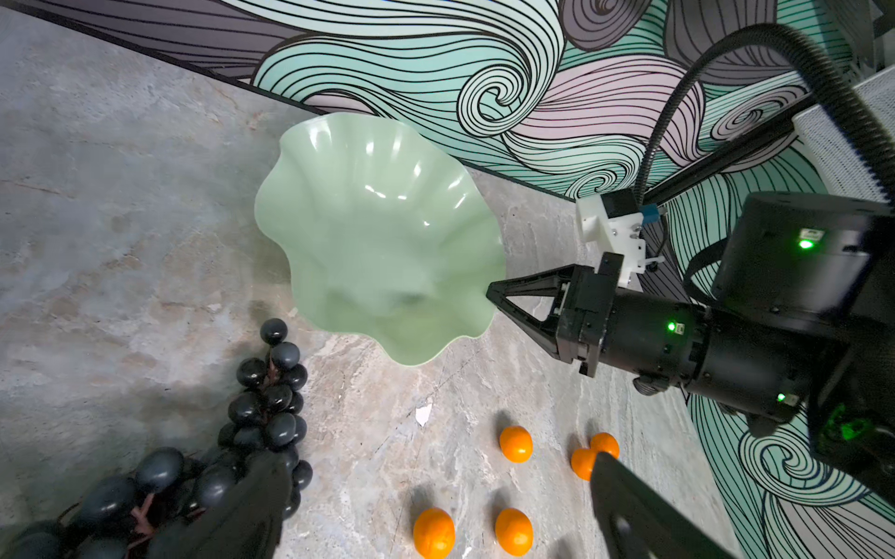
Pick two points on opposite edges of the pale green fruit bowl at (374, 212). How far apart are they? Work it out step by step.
Physical span ≈ 21.9 cm
Edges: (326, 115), (438, 353)
Span in pixels = √((438 − 326)² + (353 − 115)²) = 263 px
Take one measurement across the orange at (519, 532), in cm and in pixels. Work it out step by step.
Physical span ≈ 3.3 cm
Edges: (495, 532), (533, 532)
Span in pixels = 533 − 495 = 38 px
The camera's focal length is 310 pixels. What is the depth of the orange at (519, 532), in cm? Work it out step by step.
Depth = focal length × physical span ÷ span in pixels = 310 × 3.3 ÷ 38 = 26.9 cm
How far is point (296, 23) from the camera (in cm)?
30.2
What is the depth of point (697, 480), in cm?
51.6
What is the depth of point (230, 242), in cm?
25.6
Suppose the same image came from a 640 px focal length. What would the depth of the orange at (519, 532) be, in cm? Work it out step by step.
Depth = focal length × physical span ÷ span in pixels = 640 × 3.3 ÷ 38 = 55.6 cm
